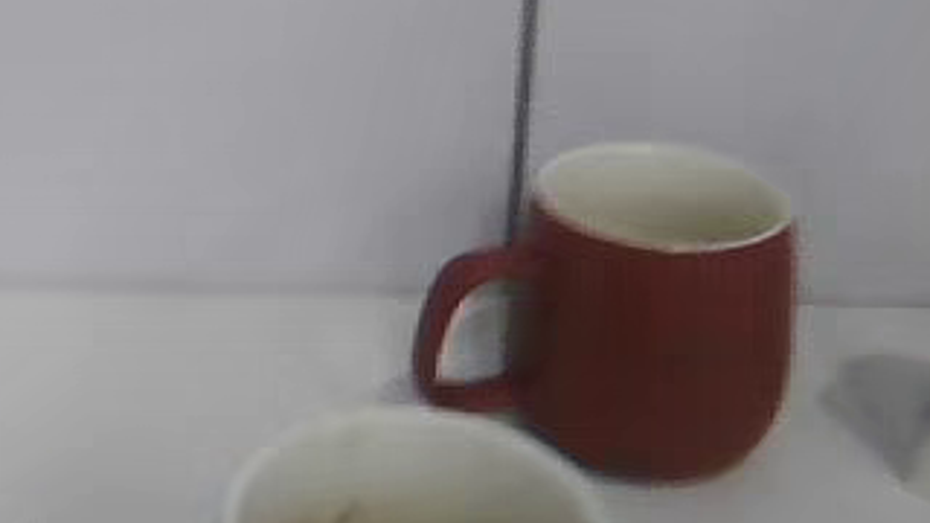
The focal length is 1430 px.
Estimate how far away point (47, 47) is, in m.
0.515
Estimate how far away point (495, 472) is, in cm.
32.2
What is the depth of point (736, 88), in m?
0.521
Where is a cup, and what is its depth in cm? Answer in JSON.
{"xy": [649, 262], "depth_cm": 41.3}
